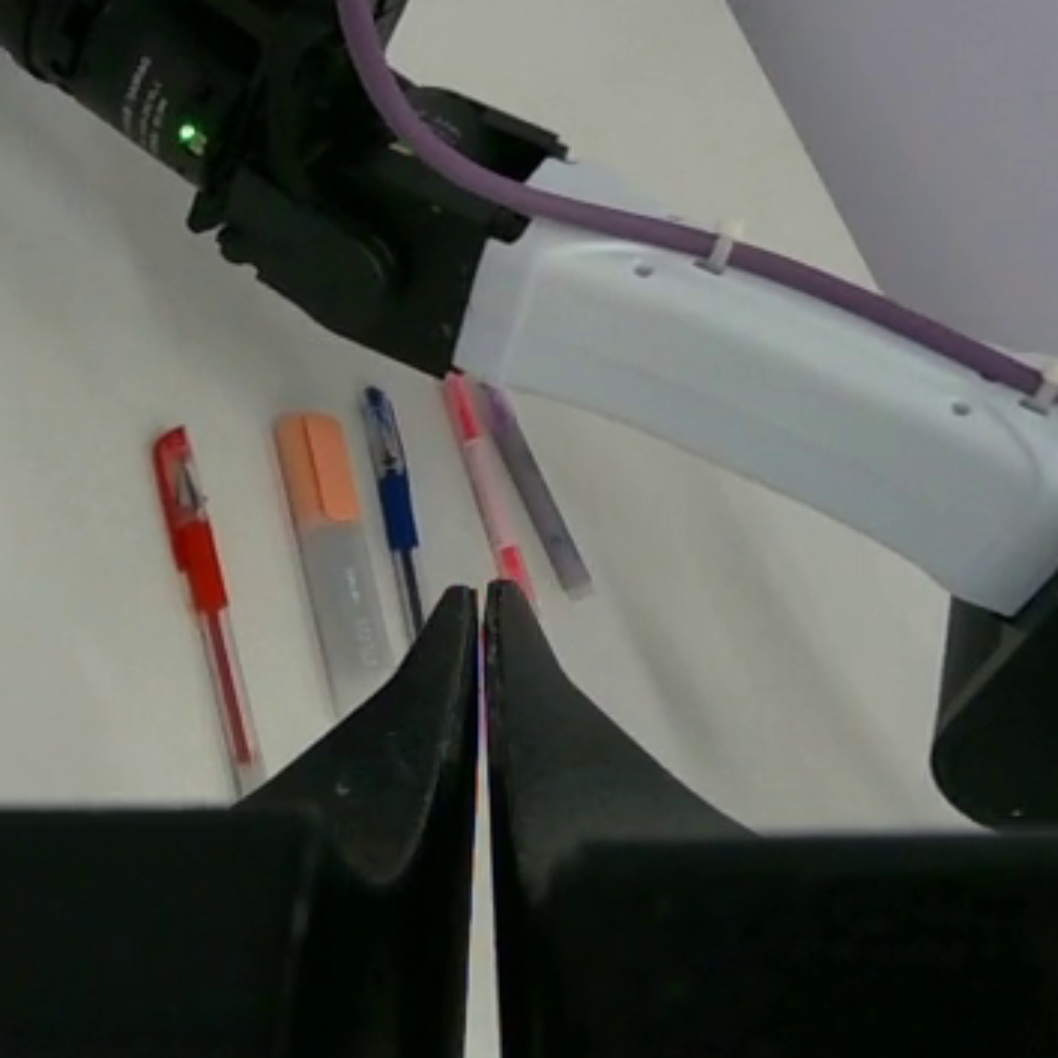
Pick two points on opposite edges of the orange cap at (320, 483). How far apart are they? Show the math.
True span ≈ 4.2 cm
Edges: (305, 414), (329, 525)
Apparent span = √((329 − 305)² + (525 − 414)²) = 114 px
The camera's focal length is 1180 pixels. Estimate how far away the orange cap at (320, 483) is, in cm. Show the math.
Distance = focal length × true span / apparent span = 1180 × 4.2 / 114 = 43.5 cm
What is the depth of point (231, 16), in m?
0.32
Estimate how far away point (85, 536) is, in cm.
37.0
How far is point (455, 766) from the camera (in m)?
0.09
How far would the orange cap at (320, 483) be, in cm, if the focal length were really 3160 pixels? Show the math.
Distance = focal length × true span / apparent span = 3160 × 4.2 / 114 = 116.4 cm
